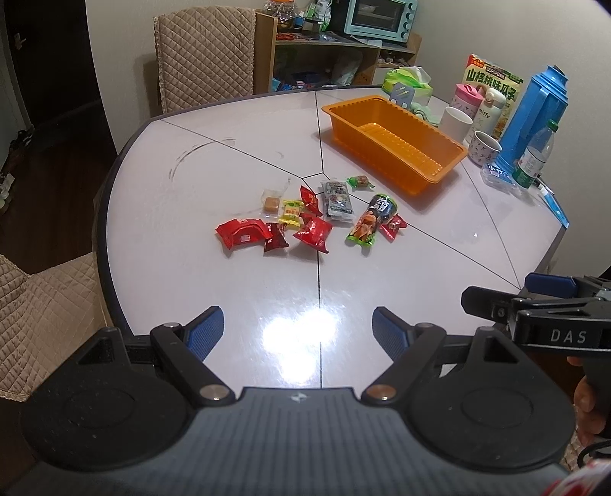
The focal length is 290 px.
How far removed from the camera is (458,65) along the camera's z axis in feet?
3.63

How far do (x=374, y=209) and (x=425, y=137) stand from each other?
30.4 cm

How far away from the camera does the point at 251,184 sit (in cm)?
47.0

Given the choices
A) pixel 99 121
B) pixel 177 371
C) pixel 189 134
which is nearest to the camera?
pixel 177 371

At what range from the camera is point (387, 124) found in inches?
25.14

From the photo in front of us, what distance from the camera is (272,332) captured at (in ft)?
1.06

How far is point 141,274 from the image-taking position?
344 millimetres

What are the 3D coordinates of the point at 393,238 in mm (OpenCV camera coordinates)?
(148, -5, 426)

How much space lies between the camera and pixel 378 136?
2.026 feet

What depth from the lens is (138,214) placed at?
404 millimetres

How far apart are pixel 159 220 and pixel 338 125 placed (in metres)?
0.38

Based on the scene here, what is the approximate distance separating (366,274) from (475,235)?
25.8 centimetres

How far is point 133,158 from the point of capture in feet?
1.60

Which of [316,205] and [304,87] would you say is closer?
[316,205]

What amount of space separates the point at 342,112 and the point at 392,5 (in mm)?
1145

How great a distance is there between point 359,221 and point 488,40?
51.75 inches

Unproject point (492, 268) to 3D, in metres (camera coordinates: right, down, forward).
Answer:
(0.345, 0.048, 0.421)

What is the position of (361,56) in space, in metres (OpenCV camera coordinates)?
(0.331, -0.973, 1.249)

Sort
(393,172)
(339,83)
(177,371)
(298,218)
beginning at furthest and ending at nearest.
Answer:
(339,83)
(393,172)
(298,218)
(177,371)

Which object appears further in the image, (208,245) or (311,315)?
(208,245)

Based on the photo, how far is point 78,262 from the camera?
0.67 m

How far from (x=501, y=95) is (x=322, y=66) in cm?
119.8

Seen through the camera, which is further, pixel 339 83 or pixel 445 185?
pixel 339 83
